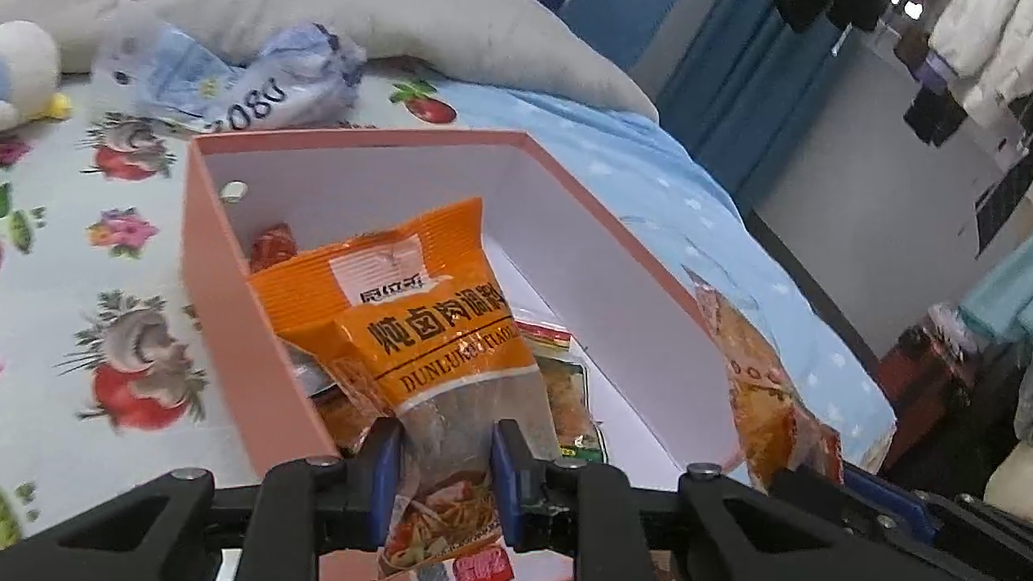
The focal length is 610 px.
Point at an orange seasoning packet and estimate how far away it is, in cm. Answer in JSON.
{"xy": [405, 315], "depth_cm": 14.9}
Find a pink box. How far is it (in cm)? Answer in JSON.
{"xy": [563, 260], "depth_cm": 53.3}
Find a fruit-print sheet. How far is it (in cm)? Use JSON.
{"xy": [1, 363], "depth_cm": 32.3}
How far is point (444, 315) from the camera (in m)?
0.153
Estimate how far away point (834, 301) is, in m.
2.045
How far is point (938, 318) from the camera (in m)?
1.324
